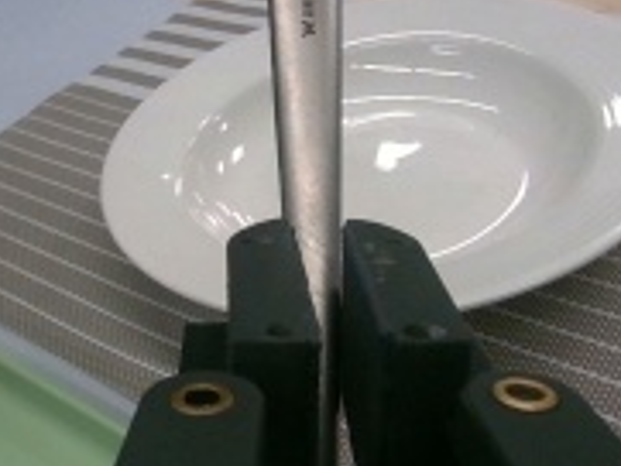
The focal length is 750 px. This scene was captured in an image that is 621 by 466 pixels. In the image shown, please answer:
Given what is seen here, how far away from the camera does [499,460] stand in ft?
0.22

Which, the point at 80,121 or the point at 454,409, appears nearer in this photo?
the point at 454,409

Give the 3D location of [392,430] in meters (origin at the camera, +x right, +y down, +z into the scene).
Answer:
(0.009, 0.022, 0.080)

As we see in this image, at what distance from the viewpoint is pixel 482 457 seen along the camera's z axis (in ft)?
0.23

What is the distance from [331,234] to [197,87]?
230 mm

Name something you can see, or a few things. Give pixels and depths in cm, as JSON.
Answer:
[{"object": "utensil", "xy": [303, 97], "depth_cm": 12.9}]

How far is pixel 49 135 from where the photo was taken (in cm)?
39.3

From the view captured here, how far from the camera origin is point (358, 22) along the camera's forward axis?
0.36 meters

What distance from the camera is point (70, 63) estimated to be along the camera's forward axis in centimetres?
46.2

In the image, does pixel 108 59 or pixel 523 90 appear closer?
pixel 523 90

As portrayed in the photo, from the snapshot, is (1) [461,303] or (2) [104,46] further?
(2) [104,46]

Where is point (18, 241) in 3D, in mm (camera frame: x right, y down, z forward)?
(-129, 4, 322)

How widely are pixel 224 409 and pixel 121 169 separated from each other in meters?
0.23

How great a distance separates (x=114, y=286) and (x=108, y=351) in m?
0.04

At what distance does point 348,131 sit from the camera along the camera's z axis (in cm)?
33.2

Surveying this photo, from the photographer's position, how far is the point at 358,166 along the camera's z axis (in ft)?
1.03

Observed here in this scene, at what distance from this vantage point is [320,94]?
0.13m

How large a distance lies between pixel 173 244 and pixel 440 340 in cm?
18.4
